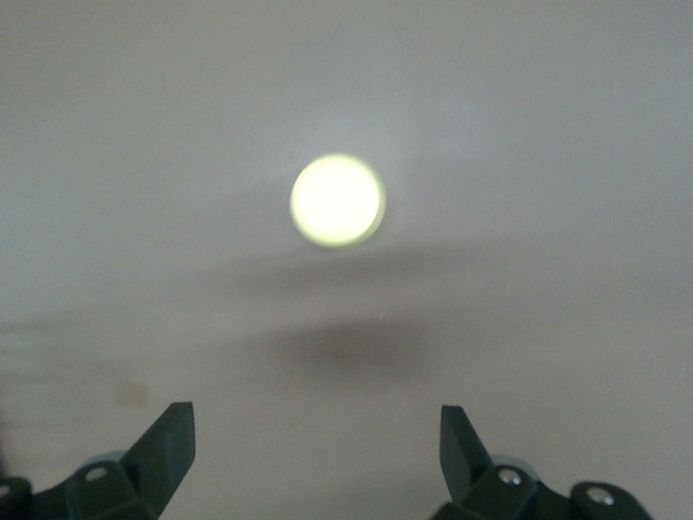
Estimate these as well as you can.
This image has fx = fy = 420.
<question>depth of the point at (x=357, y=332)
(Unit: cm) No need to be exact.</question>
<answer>It's about 37 centimeters away.</answer>
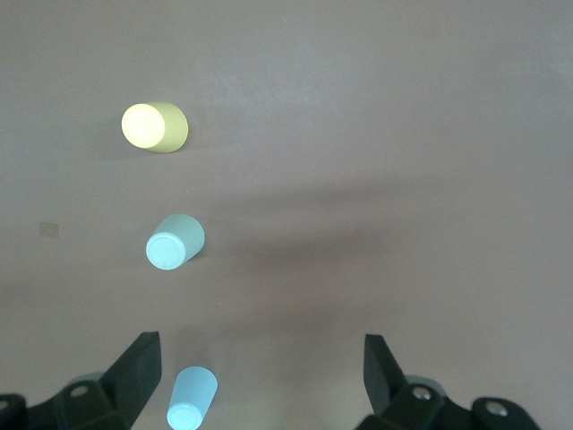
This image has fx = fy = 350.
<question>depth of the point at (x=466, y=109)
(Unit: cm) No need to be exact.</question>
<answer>It's about 53 centimeters away.</answer>
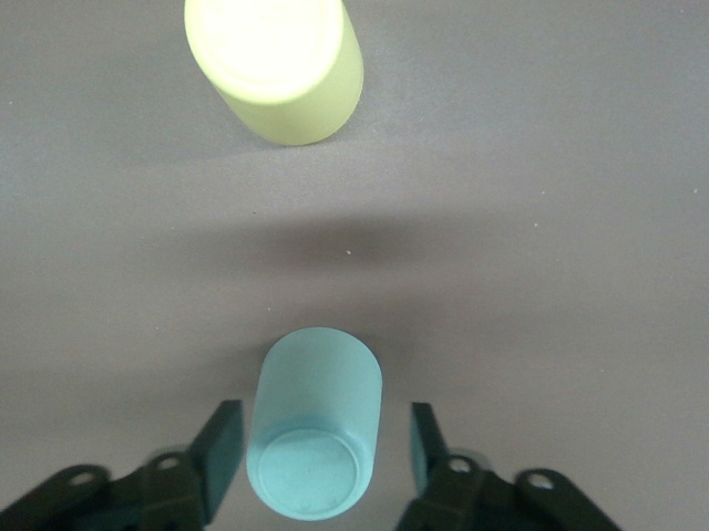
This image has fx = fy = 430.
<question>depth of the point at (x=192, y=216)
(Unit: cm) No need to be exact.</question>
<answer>It's about 24 centimeters away.</answer>
